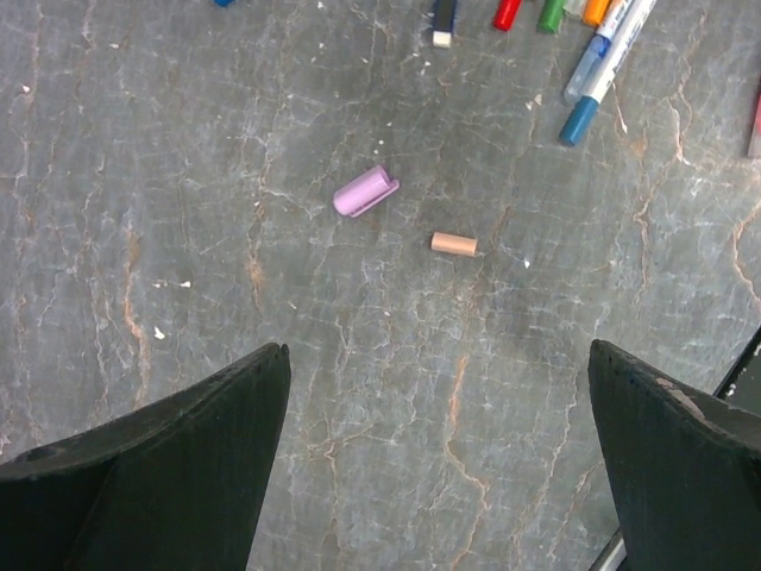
(1) If you want to line up with the purple cap at (x=373, y=184), is it a left or a right move?
A. left B. right
Solution: A
(2) If you want to line up with the red-capped pen at (x=503, y=26), is it a left or a right move?
A. right B. left
Solution: A
(3) If you want to line up with the blue pen cap at (x=573, y=131), is it a left or a right move?
A. right B. left
Solution: A
(4) The red-capped pen at (x=503, y=26): how far in front of the fingers, along the direction the hand points?
A. 0.260 meters B. 0.422 meters C. 0.160 meters D. 0.684 meters
Solution: A
